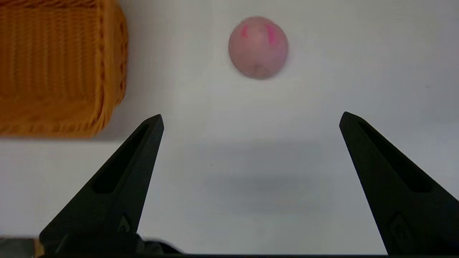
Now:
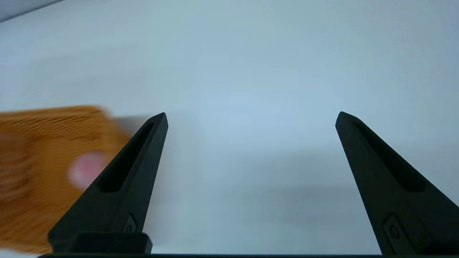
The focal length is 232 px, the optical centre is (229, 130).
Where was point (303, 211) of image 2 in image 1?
[310, 93]
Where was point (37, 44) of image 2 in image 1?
out of view
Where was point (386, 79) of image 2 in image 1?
out of view
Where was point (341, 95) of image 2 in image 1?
out of view
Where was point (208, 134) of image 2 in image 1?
[211, 10]
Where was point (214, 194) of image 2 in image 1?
[215, 77]
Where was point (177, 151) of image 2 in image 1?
[171, 29]
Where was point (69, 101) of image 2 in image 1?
out of view
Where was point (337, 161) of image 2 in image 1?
[348, 41]
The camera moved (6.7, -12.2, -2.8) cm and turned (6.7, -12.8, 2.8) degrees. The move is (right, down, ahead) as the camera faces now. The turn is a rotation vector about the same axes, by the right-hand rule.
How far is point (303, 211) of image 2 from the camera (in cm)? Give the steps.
Same point in image 1: (310, 93)
Lens distortion: small
Without the rotation = (310, 93) rotated by (-6.7, 12.8, -2.8) degrees = (371, 112)
Shift in y = 112 - 211 = -99 px
Pixels from centre = 112 - 130 = -18 px
Depth = (focal length * move down - pixels from centre * move ahead) / shift = (232 * (-12.2) - (-18) * (-2.8)) / (-99) = (-2830.4 - 50.4) / (-99) = -2880.8 / (-99) = 29.1 cm
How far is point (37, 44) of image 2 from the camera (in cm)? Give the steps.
Same point in image 1: out of view, so can't triangulate
Estimated depth: about 45.1 cm
